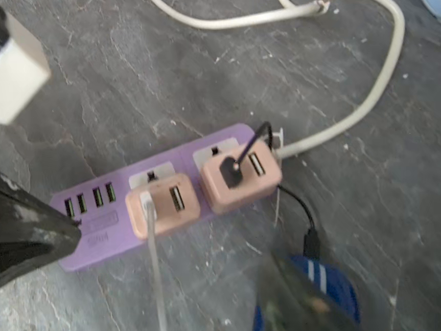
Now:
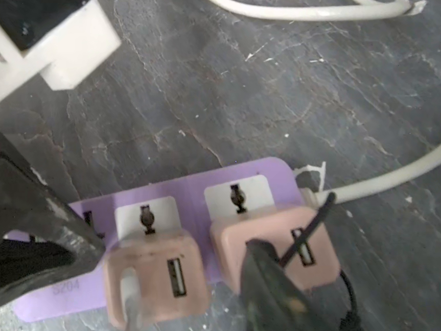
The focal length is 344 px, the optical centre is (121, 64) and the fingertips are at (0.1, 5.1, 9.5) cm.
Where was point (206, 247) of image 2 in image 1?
[198, 191]
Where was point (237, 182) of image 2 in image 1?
[216, 145]
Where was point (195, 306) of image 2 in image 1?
[192, 214]
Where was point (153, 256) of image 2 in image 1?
[160, 187]
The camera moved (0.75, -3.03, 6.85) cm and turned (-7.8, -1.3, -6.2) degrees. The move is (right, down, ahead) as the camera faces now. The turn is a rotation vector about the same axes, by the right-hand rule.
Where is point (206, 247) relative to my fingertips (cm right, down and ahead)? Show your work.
In image 1: (198, 191)
Lens distortion: small
Without the rotation = (198, 191) rotated by (7.8, 1.3, 6.2) degrees = (192, 148)
Parallax in y = 148 - 247 = -99 px
Pixels from centre = 148 - 64 = 84 px
Depth = (focal length · move down - pixels from centre · move ahead) / parallax = (344 · (-3.03) - 84 · 6.85) / (-99) = (-1042.32 - 575.4) / (-99) = -1617.72 / (-99) = 16.3 cm
Right of the camera ≈ 4.1 cm
Down from the camera ≈ 8.1 cm
Offset = (right, down, depth) - fingertips = (4.1, 8.1, 16.3) - (0.1, 5.1, 9.5) = (4.0, 3.0, 6.8) cm
Between the fingers? no
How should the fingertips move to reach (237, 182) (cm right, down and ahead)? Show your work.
In image 1: (216, 145)
Lens distortion: small
Without the rotation = (216, 145) rotated by (7.8, 1.3, 6.2) degrees = (215, 107)
Parallax in y = 107 - 182 = -75 px
Pixels from centre = 107 - 64 = 43 px
Depth = (focal length · move down - pixels from centre · move ahead) / parallax = (344 · (-3.03) - 43 · 6.85) / (-75) = (-1042.32 - 294.55) / (-75) = -1336.87 / (-75) = 17.8 cm
Right of the camera ≈ 6.0 cm
Down from the camera ≈ 5.7 cm
Offset = (right, down, depth) - fingertips = (6.0, 5.7, 17.8) - (0.1, 5.1, 9.5) = (5.9, 0.6, 8.3) cm
Between the fingers? no
